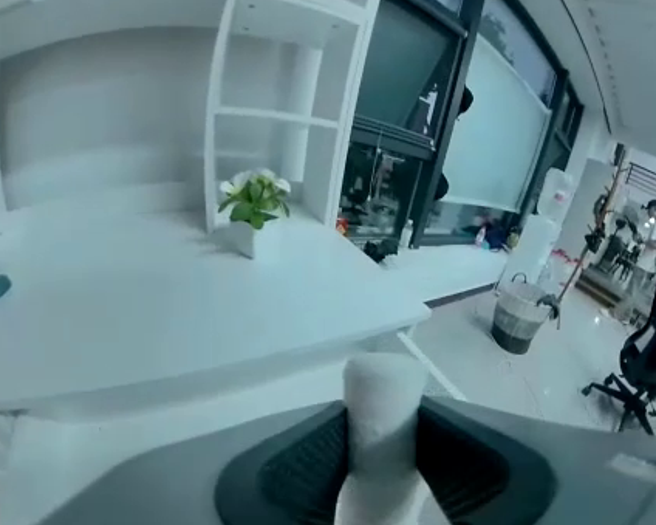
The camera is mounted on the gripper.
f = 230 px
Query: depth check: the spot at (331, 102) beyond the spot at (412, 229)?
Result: no
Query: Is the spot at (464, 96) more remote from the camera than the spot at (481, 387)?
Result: yes
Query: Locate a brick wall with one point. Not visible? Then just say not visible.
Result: not visible
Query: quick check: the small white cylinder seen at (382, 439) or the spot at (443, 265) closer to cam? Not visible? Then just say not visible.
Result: the small white cylinder seen at (382, 439)
